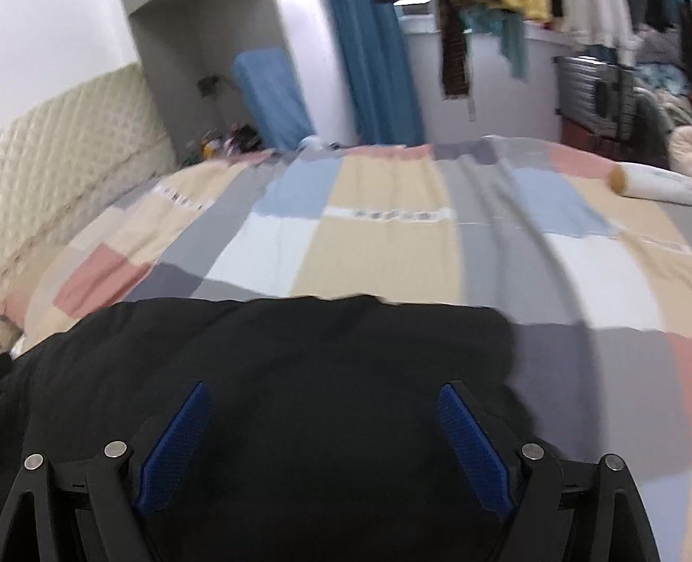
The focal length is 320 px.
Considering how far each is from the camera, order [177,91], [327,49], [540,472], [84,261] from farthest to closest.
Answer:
1. [327,49]
2. [177,91]
3. [84,261]
4. [540,472]

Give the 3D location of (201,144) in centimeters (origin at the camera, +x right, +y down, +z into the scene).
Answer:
(-61.5, -60.4, 121.1)

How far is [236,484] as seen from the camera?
0.374ft

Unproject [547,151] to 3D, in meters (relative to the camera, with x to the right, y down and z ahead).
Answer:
(0.497, -0.320, 0.632)

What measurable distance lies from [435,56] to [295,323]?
80.50 inches

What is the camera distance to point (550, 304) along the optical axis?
319 mm

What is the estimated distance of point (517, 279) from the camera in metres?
0.359

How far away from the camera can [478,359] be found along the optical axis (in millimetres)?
181

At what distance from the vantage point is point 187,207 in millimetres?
694

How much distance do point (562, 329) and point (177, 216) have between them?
0.762 metres

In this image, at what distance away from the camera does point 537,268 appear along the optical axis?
1.199ft

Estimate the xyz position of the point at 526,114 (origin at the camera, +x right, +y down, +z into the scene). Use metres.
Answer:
(1.190, -1.087, 1.657)

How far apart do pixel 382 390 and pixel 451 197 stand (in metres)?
0.454

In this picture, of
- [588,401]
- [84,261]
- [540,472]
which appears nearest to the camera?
[540,472]

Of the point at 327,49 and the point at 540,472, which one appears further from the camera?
the point at 327,49

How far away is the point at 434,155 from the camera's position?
671mm

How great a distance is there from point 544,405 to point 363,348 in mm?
190

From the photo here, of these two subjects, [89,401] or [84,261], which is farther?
[84,261]

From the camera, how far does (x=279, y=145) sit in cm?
101.1

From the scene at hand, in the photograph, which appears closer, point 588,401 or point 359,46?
point 588,401

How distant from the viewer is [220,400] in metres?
0.150

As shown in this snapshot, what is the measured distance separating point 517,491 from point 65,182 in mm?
1088

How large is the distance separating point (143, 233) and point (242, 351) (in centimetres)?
60.3
